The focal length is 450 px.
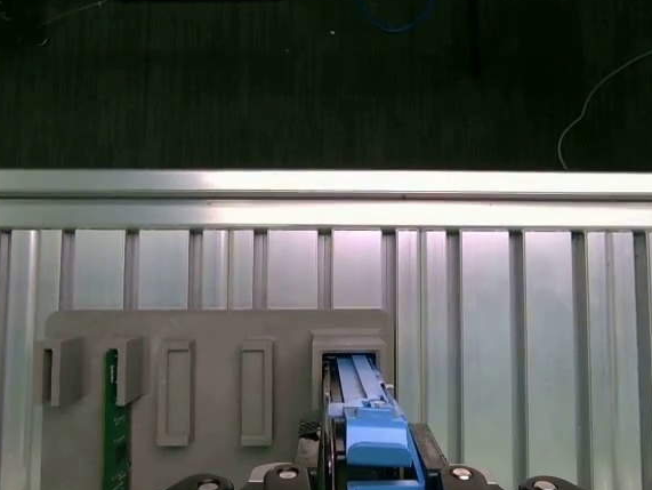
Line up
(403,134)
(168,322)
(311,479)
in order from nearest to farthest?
(311,479), (168,322), (403,134)

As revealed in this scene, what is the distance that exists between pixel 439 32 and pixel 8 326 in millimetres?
1146

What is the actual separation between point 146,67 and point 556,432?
118.3cm

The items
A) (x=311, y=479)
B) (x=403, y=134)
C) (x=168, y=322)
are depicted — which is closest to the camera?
(x=311, y=479)

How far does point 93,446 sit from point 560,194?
12.63 inches

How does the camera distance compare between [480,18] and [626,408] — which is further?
[480,18]

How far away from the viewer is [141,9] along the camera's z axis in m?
1.139

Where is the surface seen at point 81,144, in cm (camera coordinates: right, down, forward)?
(-60.4, -24.9, 112.1)

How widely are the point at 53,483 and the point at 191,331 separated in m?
0.119

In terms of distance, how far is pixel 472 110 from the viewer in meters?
1.125

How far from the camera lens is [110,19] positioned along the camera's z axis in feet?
3.732

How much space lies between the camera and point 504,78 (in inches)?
44.47

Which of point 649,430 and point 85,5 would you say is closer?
point 649,430

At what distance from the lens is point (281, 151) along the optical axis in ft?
3.671

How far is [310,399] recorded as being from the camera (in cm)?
26.3

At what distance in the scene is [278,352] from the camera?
0.265m

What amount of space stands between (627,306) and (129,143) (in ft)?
3.671

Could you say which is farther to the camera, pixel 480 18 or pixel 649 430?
pixel 480 18

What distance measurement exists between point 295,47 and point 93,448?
106.7cm

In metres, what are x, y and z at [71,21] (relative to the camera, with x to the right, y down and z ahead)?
(-0.641, -0.564, 1.137)

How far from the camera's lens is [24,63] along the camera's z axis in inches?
44.56

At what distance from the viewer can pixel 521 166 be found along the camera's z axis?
1.121m

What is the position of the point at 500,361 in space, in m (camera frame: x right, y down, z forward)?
(0.108, 0.072, 0.276)
